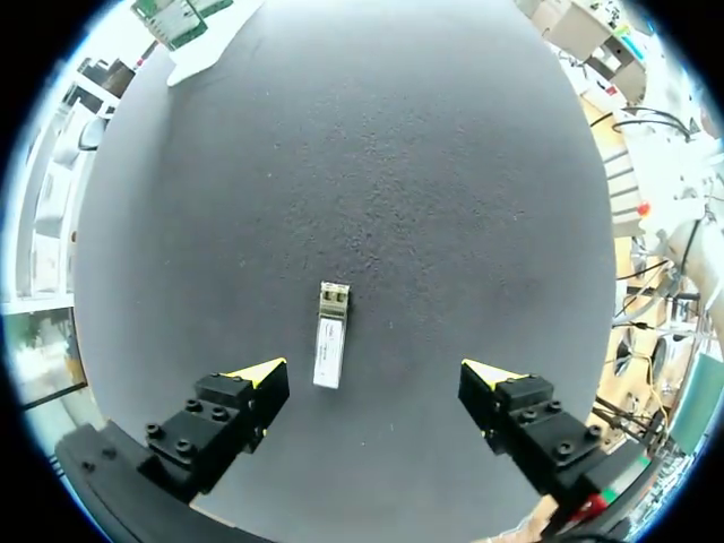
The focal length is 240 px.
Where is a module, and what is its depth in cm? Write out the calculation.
Location: (328, 335)
Edges: (315, 333), (344, 336)
Size in pixels = √((344 − 315)² + (336 − 333)²) = 29 px
Actual size ≈ 1.4 cm
Depth = focal length × actual size / size in pixels = 240 × 1.4 / 29 = 11.6 cm
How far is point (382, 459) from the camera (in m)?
0.120
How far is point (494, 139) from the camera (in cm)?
12.3
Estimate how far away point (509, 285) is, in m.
0.121
